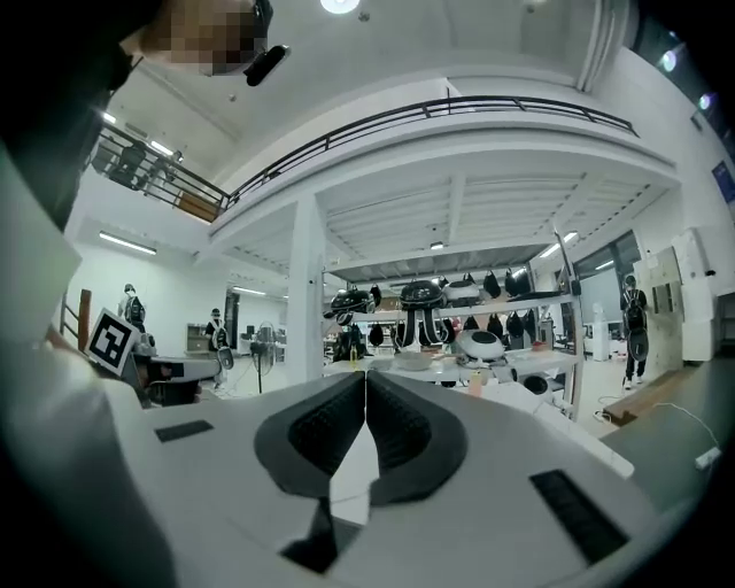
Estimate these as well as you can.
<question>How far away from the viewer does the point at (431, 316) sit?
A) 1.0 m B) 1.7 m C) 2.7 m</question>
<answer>A</answer>
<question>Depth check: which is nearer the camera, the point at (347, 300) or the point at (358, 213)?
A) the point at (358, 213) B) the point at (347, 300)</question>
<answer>B</answer>
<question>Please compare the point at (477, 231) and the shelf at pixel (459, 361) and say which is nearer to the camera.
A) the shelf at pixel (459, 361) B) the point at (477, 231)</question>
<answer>A</answer>
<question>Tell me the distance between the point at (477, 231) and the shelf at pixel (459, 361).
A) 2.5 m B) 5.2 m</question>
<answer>A</answer>
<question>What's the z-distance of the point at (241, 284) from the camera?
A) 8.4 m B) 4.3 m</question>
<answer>B</answer>
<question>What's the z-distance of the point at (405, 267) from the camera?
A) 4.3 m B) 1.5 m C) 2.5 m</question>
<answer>B</answer>
